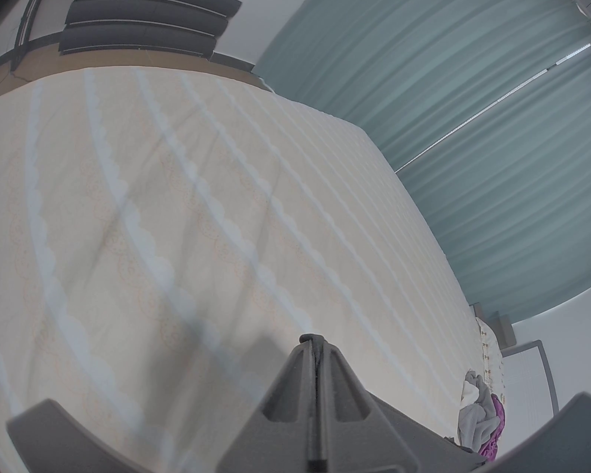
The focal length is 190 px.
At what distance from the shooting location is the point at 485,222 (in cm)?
98.3

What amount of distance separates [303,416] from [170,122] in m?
0.30

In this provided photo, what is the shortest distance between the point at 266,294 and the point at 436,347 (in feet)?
1.50

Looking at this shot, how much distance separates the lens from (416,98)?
1.00 m

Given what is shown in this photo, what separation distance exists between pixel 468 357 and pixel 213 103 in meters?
1.11

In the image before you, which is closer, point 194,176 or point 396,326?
point 194,176

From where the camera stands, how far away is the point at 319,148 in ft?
1.40

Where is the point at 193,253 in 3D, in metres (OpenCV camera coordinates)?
(-0.086, 0.013, 0.153)

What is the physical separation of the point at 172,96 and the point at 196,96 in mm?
42

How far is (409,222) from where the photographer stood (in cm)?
65.2

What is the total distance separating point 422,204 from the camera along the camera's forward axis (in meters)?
1.22

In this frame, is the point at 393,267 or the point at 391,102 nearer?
the point at 393,267

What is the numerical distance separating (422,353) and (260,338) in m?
0.35

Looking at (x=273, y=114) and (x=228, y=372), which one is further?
(x=273, y=114)

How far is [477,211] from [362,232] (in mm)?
1326

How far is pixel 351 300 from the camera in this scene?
0.24 metres

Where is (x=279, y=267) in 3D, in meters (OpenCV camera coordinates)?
(-0.017, 0.032, 0.200)

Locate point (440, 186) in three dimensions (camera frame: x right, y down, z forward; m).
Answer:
(0.997, -0.367, 1.104)

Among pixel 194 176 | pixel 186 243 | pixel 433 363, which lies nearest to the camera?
pixel 186 243

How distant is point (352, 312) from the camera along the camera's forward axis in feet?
0.76

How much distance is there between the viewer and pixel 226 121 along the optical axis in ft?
0.88

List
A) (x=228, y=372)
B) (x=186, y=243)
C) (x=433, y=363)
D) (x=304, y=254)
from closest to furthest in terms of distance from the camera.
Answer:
(x=228, y=372)
(x=186, y=243)
(x=304, y=254)
(x=433, y=363)

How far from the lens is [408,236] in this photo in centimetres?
55.0
